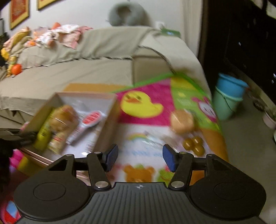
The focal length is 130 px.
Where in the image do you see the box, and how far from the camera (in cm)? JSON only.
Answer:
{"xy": [110, 124], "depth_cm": 25.4}

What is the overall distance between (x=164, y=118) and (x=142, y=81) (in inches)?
7.66

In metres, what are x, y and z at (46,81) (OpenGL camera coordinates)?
(-0.655, 0.248, -0.701)

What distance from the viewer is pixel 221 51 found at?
70.3cm

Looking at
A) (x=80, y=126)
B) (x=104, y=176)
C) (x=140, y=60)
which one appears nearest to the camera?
(x=104, y=176)

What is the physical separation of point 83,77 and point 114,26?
2.034 ft

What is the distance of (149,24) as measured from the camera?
0.97m

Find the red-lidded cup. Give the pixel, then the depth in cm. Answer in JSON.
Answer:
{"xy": [90, 120], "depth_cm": 28.4}

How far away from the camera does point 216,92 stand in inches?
39.86

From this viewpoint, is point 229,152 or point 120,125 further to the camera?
point 229,152

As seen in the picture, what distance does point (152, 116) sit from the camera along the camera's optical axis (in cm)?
34.1

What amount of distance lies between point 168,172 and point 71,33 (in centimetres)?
128.9

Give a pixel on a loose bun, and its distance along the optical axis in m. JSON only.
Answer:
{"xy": [183, 120], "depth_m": 0.277}

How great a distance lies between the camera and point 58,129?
252mm

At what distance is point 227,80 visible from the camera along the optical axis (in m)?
0.85

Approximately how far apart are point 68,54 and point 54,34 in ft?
0.92

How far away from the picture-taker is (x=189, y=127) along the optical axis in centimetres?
26.4

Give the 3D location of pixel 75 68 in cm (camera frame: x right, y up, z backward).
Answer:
(-47.1, 35.1, -81.3)

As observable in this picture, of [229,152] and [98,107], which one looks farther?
[229,152]

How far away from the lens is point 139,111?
1.169 feet
